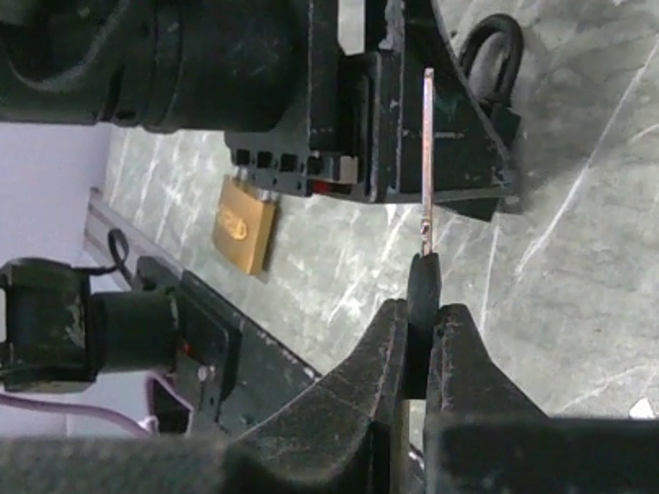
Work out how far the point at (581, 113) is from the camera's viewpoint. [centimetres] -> 27
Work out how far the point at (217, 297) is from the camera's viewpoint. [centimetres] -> 56
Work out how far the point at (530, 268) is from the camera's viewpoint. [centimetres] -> 30
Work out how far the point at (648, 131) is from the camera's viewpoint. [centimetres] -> 25
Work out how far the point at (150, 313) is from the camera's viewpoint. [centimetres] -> 57
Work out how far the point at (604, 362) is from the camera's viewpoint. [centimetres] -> 26
